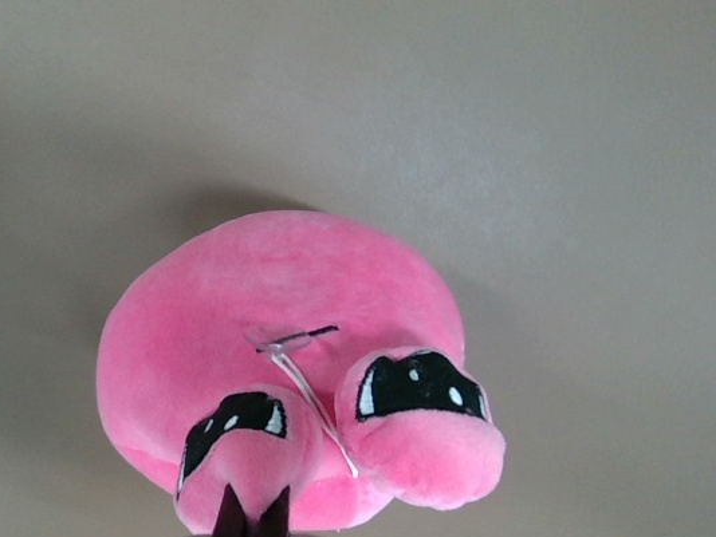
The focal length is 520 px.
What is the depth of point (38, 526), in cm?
45.8
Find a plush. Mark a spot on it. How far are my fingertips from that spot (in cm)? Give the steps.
Where the fingertips would meet: at (257, 512), depth ≈ 16.4 cm
Plush: at (283, 354), depth ≈ 20.9 cm
Ahead = object depth − fingertip depth = 20.9 − 16.4 = 4.5 cm
Right of the fingertips ≈ 0.8 cm
Down from the fingertips ≈ -4.7 cm
Total distance = √(ahead² + right² + down²) = √(4.5² + 0.8² + (-4.7)²) = 6.6 cm
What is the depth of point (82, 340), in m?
0.405
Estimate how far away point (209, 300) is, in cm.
23.9
